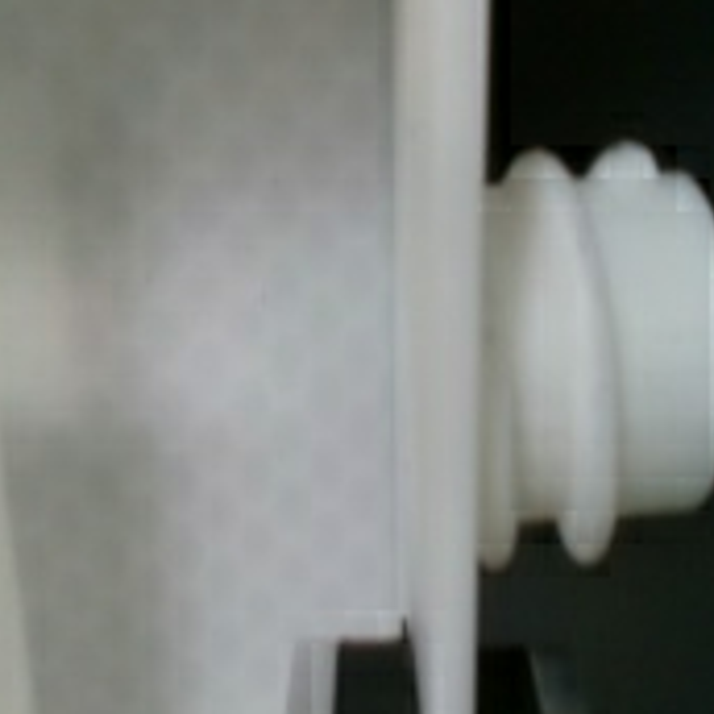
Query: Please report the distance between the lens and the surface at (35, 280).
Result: ~3.4 inches
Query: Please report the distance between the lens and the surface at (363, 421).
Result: ~4.0 inches
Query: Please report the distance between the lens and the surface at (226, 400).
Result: ~4.0 inches
